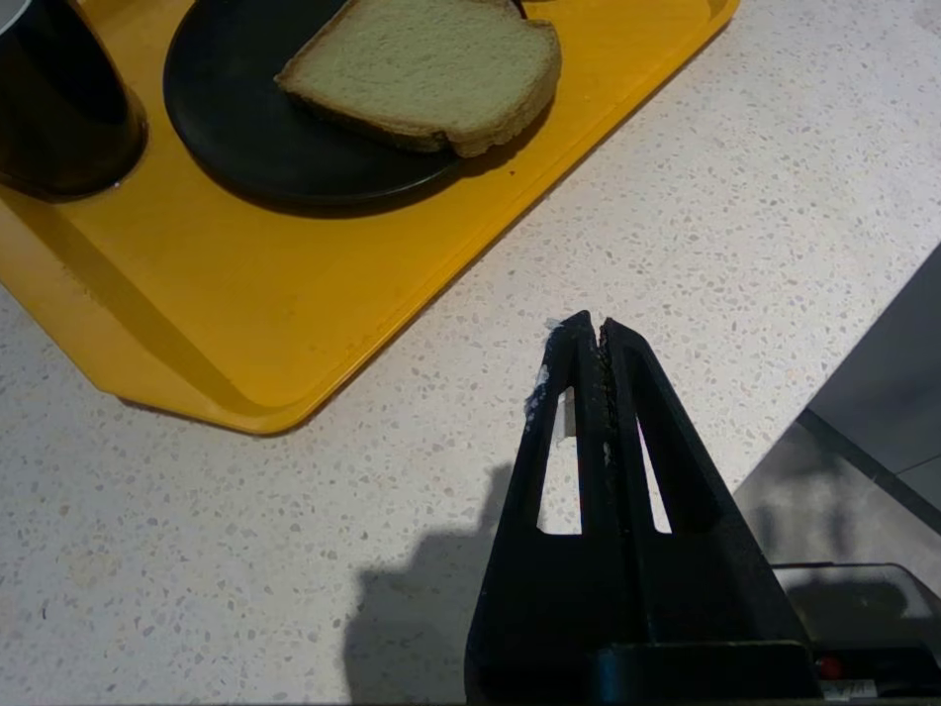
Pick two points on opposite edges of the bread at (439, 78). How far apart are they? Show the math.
Actual span ≈ 15.1 cm
Opposite edges: (276, 78), (557, 78)
Apparent span = 557 - 276 = 281 px
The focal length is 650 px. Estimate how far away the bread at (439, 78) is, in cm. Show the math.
Distance from the camera = focal length * actual span / apparent span = 650 * 15.1 / 281 = 34.9 cm
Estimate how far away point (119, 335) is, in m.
0.29
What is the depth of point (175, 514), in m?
0.28
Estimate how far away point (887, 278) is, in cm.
32.7
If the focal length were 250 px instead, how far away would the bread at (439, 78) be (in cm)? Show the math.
Distance from the camera = focal length * actual span / apparent span = 250 * 15.1 / 281 = 13.4 cm
